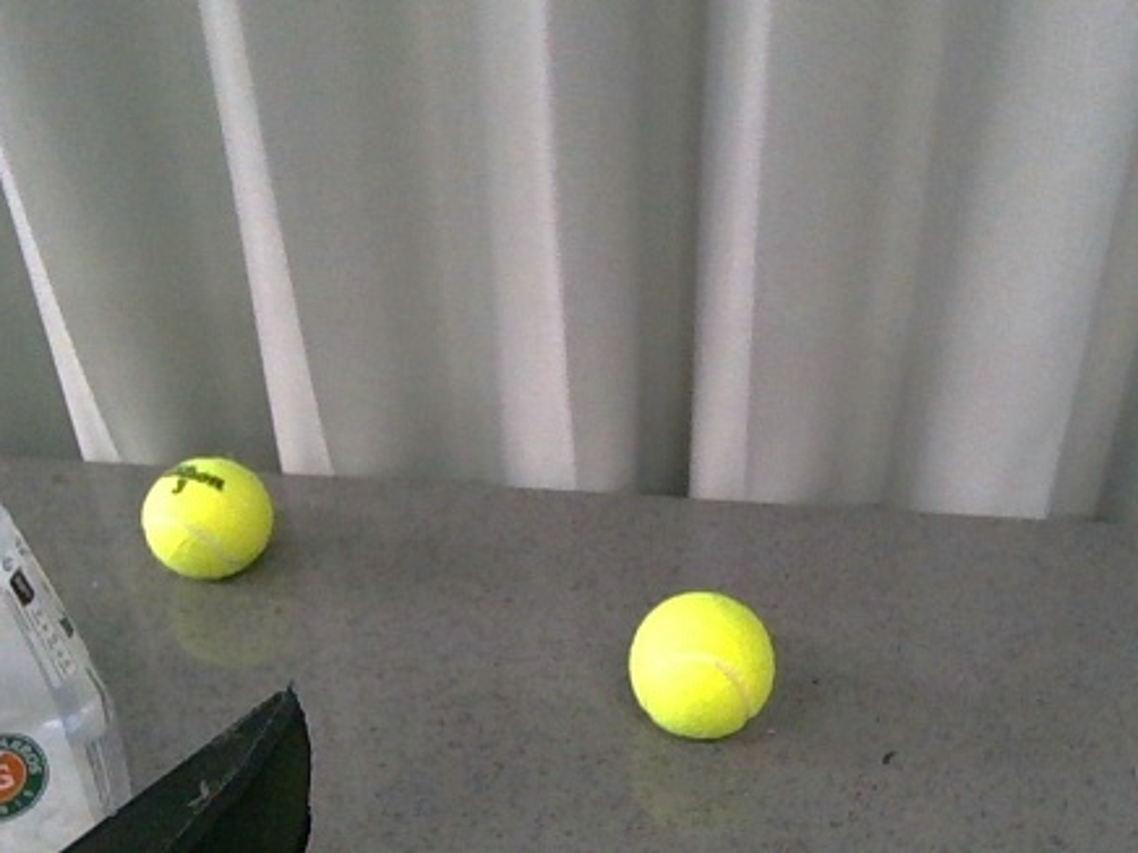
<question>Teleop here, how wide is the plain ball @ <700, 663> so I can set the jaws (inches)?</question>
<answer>2.6</answer>
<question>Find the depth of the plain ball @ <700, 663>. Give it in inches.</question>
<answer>18.3</answer>
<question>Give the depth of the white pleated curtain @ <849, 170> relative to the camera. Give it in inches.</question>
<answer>23.1</answer>
